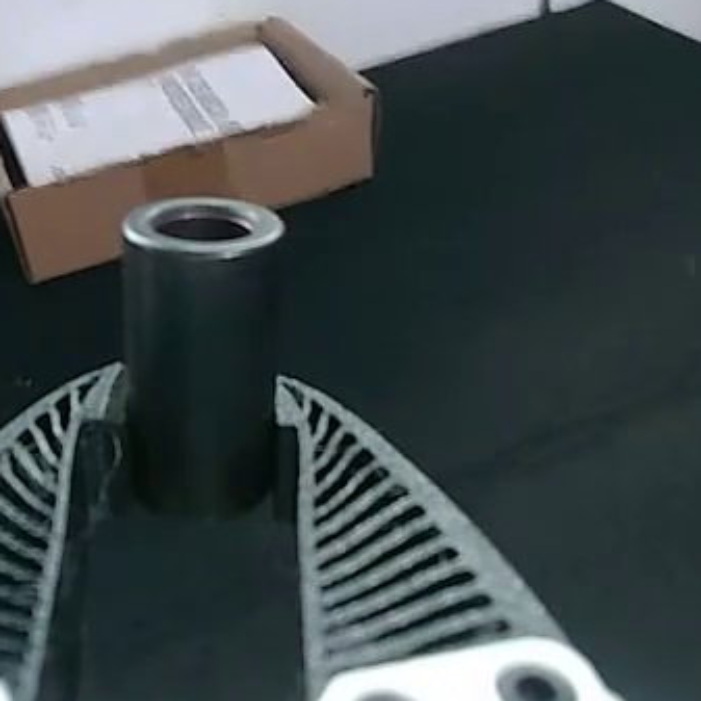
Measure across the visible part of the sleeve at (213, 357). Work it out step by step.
True span ≈ 2.0 cm
Endpoints: (123, 353), (274, 361)
Span in pixels = √((274 − 123)² + (361 − 353)²) = 151 px
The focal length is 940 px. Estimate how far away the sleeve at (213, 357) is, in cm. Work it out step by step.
Depth = focal length × true span ÷ span in pixels = 940 × 2.0 ÷ 151 = 12.5 cm
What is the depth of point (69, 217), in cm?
42.7
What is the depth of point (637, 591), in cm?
27.8
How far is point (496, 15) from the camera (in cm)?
61.6
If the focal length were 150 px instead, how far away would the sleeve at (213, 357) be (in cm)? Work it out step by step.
Depth = focal length × true span ÷ span in pixels = 150 × 2.0 ÷ 151 = 2.0 cm
